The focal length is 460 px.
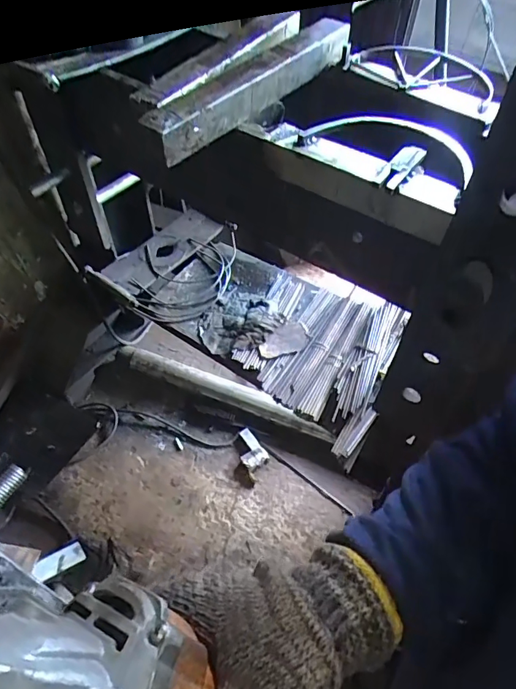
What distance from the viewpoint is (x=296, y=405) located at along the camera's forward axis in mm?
1014

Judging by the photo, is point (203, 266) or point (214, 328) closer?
point (214, 328)

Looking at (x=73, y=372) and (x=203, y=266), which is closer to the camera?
(x=203, y=266)

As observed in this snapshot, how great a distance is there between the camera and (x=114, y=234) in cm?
120.4

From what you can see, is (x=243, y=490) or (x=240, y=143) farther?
(x=243, y=490)

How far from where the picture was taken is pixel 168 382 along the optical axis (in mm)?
1438

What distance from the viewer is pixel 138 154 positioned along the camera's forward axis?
0.823 metres

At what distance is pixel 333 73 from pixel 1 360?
3.794 feet

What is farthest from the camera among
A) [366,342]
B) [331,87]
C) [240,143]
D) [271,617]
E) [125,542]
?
[125,542]

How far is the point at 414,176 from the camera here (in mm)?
551

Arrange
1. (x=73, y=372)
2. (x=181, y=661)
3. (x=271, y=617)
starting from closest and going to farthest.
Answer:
(x=181, y=661) → (x=271, y=617) → (x=73, y=372)

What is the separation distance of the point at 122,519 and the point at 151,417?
302mm

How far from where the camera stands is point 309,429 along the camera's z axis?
1.361m

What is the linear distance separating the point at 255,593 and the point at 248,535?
1057mm

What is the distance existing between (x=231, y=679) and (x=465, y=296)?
0.473m

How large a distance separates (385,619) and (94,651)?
15.7 cm

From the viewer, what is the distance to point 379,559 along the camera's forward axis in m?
0.271

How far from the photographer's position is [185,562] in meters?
1.197

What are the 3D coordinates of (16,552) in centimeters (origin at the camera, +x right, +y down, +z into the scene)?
(-48.5, 41.7, 93.0)

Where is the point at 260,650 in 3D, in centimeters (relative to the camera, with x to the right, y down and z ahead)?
(0.1, 14.3, 21.7)

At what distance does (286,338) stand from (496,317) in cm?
58.7

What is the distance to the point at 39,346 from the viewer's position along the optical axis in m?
1.402

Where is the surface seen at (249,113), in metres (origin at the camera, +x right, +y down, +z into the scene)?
(-0.011, -0.321, 0.645)
